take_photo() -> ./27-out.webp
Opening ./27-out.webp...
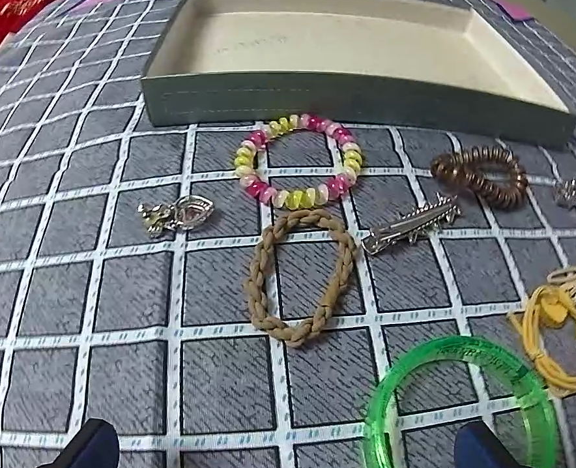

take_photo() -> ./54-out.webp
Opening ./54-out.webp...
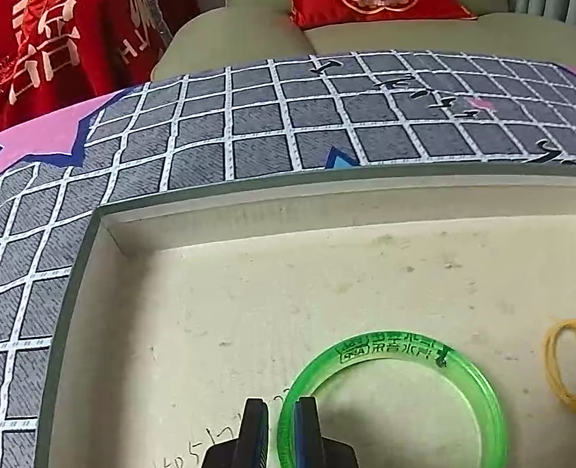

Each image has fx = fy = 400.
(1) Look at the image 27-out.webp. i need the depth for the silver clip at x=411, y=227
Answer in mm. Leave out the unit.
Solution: 186
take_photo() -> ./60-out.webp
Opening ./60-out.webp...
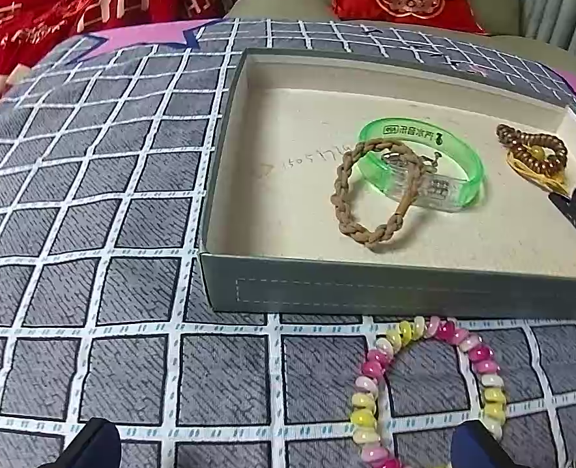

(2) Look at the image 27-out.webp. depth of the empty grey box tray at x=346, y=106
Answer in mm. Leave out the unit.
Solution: 231
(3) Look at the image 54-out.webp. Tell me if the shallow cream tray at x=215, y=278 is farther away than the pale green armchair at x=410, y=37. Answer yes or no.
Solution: No
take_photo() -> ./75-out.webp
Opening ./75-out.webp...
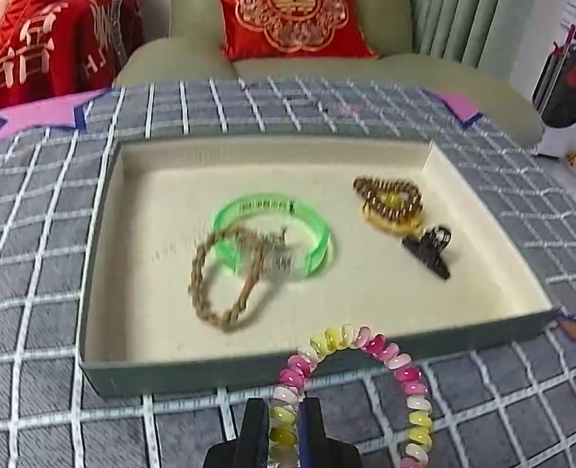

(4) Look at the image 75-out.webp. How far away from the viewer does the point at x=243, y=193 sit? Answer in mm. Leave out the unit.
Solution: 318
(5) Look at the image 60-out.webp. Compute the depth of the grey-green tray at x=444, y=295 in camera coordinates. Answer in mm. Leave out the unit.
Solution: 150
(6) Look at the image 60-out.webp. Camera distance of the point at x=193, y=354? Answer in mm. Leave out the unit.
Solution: 146
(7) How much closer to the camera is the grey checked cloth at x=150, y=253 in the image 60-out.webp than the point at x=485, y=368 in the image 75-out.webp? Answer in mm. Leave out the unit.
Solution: 40
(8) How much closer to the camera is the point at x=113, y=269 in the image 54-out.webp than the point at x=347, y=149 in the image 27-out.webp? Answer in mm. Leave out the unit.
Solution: 43
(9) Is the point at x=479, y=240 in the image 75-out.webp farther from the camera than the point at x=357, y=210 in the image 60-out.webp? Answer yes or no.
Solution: Yes
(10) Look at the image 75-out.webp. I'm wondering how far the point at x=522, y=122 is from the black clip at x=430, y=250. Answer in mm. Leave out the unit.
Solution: 789
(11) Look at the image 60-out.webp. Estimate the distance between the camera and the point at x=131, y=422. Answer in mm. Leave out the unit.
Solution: 126
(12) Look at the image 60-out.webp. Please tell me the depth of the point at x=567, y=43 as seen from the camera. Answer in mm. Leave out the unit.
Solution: 945
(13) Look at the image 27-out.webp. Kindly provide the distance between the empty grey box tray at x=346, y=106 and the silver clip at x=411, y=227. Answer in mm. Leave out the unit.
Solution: 89
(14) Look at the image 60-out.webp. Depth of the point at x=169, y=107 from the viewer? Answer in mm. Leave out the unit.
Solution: 280
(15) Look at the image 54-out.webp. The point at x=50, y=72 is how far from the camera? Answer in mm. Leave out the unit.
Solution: 614
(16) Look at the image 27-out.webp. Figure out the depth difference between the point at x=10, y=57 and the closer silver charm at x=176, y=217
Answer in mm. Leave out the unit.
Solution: 151
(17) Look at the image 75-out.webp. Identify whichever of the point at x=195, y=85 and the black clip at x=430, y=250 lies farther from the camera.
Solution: point at x=195, y=85
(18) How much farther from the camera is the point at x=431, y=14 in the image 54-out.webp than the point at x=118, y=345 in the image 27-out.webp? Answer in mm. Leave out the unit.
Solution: 616
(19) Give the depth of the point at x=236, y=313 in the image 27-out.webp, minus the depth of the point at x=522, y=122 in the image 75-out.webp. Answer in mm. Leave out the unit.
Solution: -676
